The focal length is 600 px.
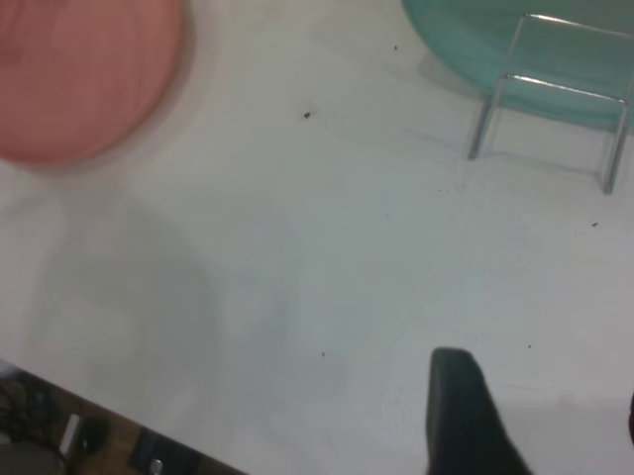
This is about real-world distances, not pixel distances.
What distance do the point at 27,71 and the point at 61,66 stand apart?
3.3 centimetres

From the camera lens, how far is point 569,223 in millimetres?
382

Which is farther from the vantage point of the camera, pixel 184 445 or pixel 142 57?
pixel 142 57

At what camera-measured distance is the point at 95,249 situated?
0.46 meters

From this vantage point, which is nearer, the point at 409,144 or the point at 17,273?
the point at 409,144

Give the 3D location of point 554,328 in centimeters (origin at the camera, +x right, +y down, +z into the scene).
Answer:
(14.6, 5.2, 36.7)

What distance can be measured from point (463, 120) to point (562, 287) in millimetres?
131

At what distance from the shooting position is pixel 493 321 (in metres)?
0.38

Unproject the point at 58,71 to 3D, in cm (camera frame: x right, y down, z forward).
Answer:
(-21.0, -14.3, 50.7)

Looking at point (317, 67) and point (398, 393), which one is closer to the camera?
point (398, 393)

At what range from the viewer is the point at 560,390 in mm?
356

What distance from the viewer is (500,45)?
0.39m

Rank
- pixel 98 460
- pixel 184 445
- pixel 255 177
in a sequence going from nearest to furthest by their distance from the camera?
pixel 184 445
pixel 255 177
pixel 98 460

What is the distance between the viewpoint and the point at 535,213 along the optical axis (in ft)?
1.28

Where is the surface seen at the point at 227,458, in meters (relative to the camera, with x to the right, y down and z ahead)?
(-0.054, 0.139, 0.389)

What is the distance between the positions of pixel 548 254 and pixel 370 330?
121 millimetres

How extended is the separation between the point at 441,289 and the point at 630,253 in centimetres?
11.4

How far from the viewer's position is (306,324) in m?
0.40

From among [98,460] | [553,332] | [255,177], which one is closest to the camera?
[553,332]

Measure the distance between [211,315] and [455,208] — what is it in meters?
0.18

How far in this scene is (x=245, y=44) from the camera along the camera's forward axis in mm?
479

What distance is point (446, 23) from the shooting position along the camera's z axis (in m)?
0.38

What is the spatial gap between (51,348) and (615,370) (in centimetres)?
37.6
